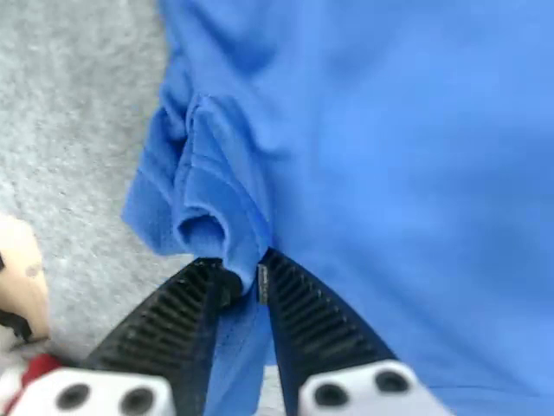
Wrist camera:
[request] Find the distance between the point at [291, 151] and the camera.
[reply] 13.5 cm or so.
[request] Between the point at [252, 126] and the point at [51, 291], which is further from where the shot was taken?
[reply] I think the point at [51, 291].
[request] Compare the depth of the point at [360, 292] and the point at [399, 103]. Which is farther?
[reply] The more distant is the point at [360, 292].
[request] please estimate depth for the point at [160, 64]
[reply] Looks like 13.5 cm.
[request] Guess how far the point at [99, 200] is from the lens.
[reply] Estimated at 17.1 cm.
